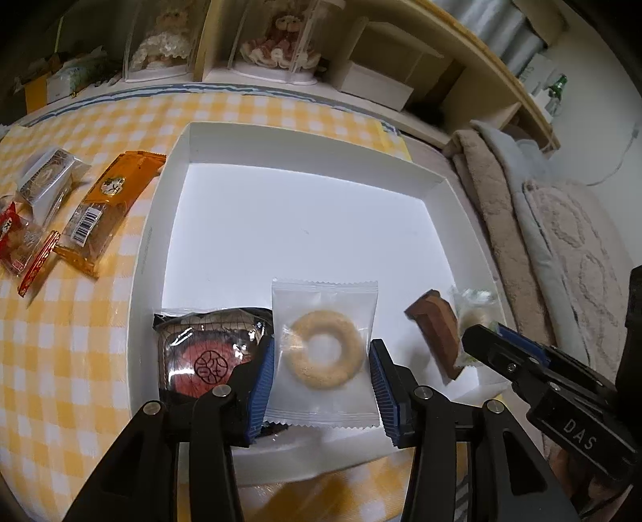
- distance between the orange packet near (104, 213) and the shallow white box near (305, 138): 0.172 m
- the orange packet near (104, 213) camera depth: 0.134 m
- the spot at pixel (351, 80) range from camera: 0.358 m
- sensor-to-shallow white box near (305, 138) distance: 0.193 m
